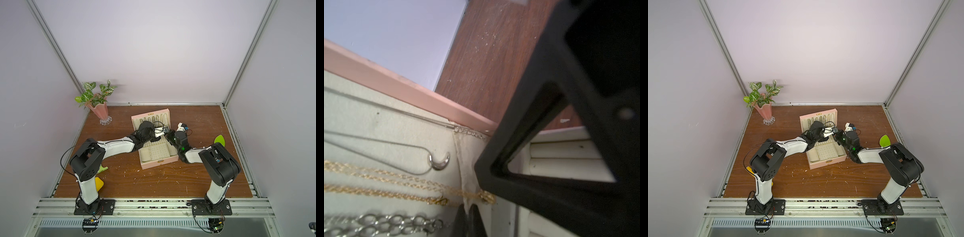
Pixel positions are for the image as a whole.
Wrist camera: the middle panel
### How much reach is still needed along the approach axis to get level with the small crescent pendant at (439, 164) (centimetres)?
1.3 centimetres

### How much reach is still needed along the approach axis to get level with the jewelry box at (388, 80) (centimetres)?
1.8 centimetres

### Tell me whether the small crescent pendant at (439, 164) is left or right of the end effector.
Left

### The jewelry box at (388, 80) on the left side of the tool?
Yes

